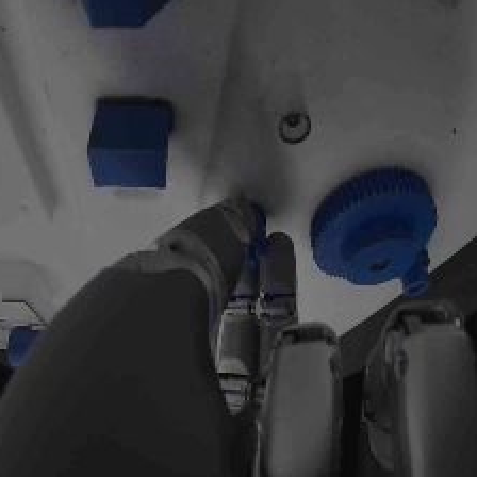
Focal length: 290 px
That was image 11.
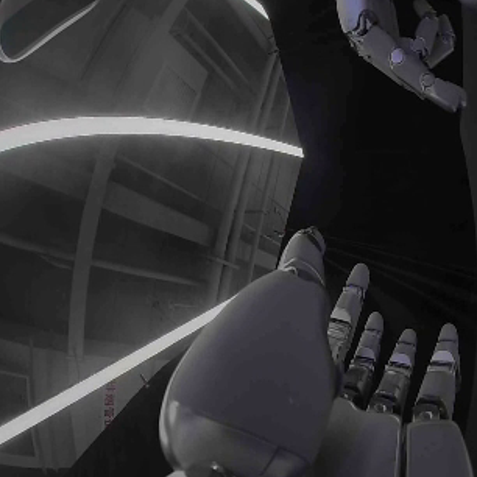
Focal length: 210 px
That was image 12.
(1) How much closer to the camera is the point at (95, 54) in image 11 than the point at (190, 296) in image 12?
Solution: 249.5 centimetres
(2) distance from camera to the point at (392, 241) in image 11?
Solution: Approximately 11.4 centimetres
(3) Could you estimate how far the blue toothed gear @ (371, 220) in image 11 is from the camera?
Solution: Approximately 11.8 centimetres
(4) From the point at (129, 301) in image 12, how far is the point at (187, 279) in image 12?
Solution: Approximately 69.1 centimetres
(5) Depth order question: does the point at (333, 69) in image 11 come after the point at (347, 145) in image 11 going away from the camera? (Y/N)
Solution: N
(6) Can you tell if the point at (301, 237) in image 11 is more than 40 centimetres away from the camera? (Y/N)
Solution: N
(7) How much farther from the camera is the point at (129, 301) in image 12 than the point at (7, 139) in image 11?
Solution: 214.3 centimetres
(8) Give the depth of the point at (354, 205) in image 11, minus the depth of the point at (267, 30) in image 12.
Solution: -237.2 centimetres
